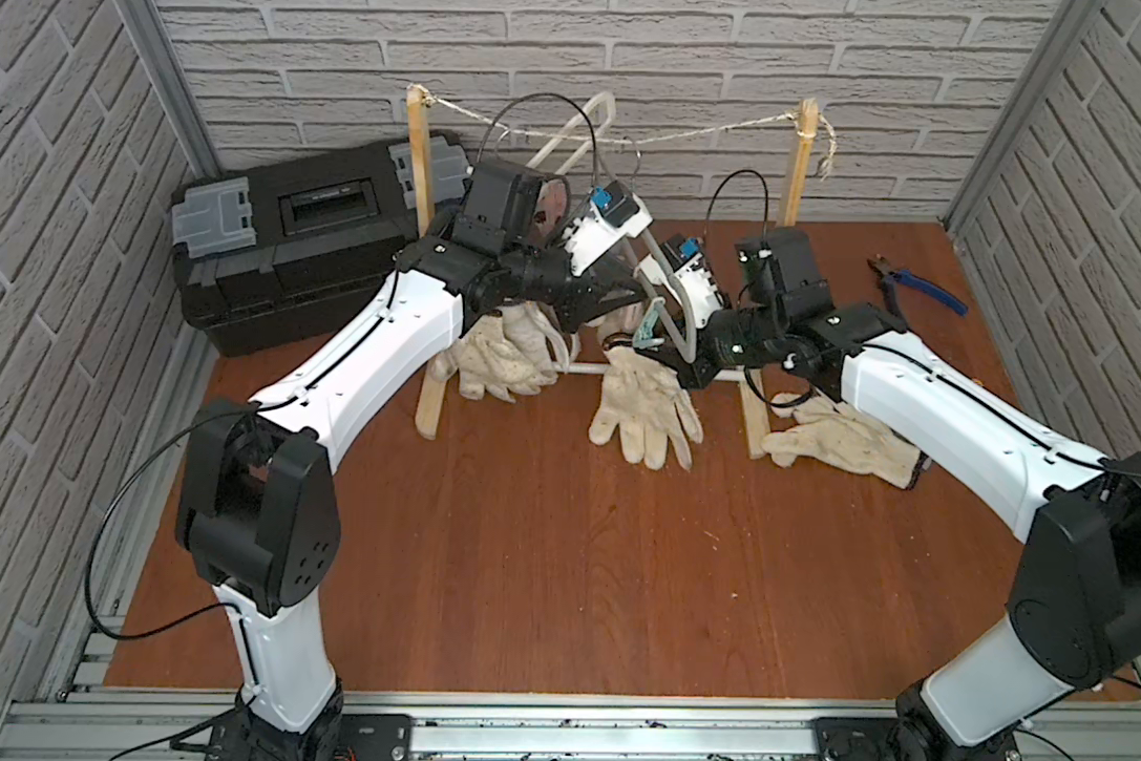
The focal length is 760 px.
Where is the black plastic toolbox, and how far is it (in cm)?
(283, 259), 95.0 cm
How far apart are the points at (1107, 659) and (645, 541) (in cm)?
50.7
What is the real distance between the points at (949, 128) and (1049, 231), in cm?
20.6
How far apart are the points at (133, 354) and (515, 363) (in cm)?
51.3
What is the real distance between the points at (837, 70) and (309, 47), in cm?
73.3
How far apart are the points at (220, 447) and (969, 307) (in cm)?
104.7
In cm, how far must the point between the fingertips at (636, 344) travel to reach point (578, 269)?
15.2
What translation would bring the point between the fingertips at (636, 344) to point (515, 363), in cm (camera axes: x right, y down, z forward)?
-13.7, 2.7, 7.0
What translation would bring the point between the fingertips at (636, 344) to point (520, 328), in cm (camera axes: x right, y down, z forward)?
-13.3, -1.5, 8.3
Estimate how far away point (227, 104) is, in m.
1.110
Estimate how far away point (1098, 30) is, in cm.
95.8
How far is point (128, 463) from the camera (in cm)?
99.2
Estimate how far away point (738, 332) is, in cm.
72.9
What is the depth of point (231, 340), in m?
0.990
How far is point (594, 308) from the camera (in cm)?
75.7
